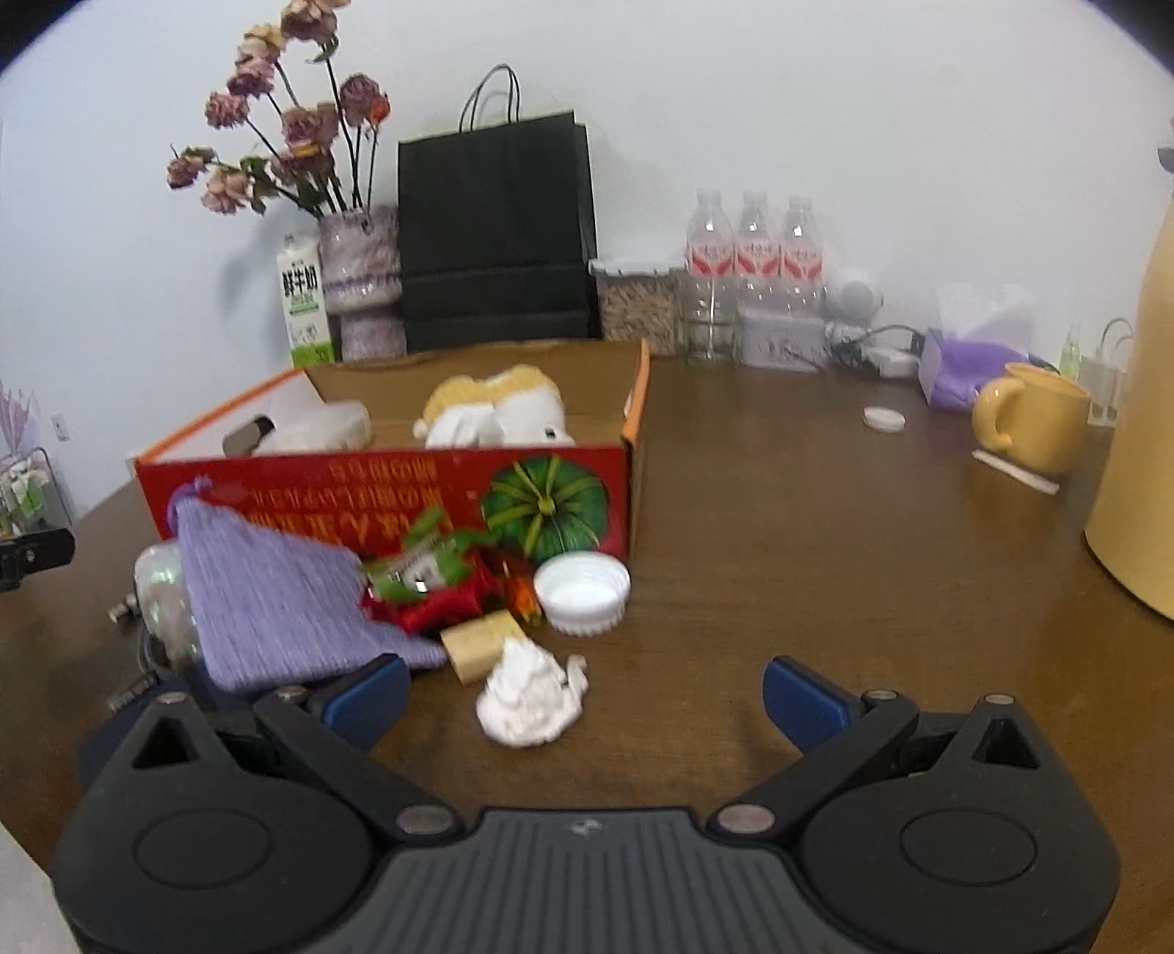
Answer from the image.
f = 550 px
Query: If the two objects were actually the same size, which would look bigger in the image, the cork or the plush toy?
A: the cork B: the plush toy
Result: A
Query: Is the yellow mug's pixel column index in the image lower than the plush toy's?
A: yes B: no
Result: B
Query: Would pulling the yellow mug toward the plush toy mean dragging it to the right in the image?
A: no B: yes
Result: A
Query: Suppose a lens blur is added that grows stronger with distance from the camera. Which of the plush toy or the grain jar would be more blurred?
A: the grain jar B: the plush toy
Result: A
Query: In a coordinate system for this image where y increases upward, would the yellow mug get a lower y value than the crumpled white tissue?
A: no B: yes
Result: A
